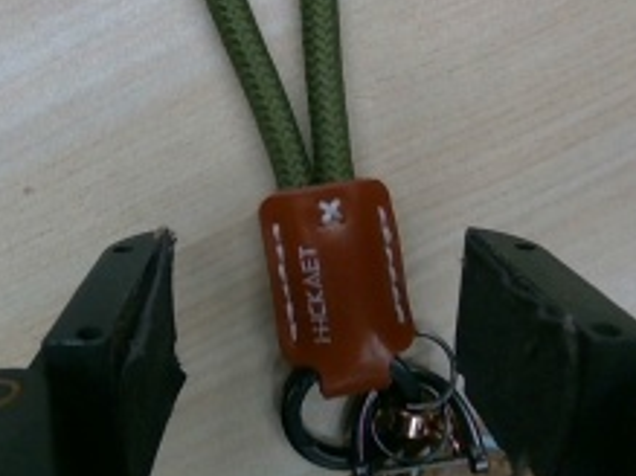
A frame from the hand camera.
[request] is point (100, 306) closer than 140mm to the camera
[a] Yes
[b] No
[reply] a
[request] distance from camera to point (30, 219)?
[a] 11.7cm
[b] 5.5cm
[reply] a
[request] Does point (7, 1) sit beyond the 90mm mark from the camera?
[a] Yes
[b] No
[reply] a
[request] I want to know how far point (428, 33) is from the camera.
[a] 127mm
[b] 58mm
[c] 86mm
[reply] a
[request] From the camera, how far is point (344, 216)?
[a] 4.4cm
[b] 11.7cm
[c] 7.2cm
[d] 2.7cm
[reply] b
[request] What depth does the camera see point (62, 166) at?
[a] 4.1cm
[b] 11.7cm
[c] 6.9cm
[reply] b
